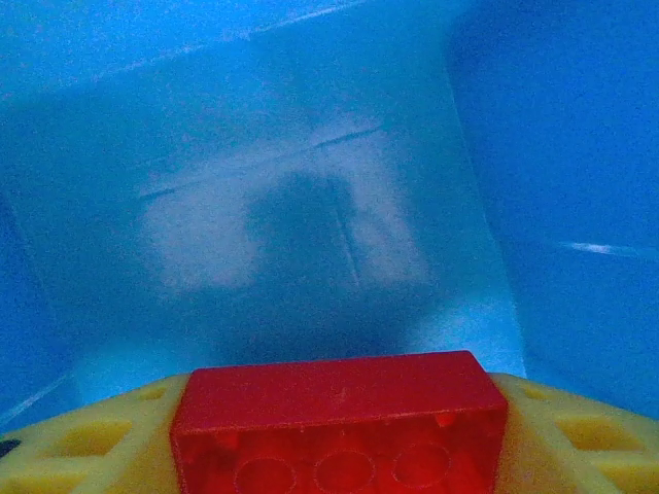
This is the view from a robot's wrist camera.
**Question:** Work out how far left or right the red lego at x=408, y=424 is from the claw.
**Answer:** 1.2 cm right

